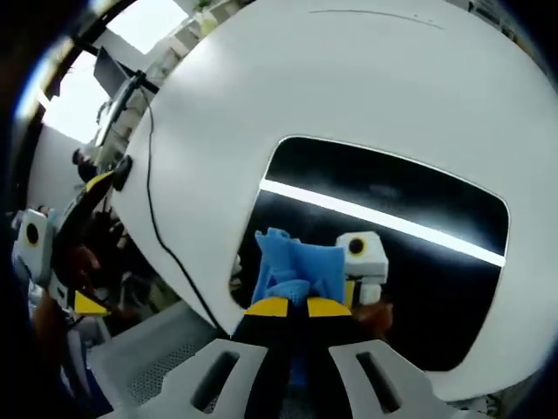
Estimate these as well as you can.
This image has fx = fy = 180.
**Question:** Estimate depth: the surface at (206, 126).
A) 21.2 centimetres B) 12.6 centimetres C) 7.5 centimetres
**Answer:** A

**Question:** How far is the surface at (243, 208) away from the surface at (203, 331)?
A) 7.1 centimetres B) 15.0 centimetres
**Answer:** B

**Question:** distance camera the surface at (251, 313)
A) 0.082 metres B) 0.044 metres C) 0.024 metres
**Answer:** A

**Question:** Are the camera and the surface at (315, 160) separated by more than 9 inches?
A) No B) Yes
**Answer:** A

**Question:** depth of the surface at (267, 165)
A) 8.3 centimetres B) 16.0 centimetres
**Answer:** B

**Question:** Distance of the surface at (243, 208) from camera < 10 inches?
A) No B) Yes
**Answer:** B

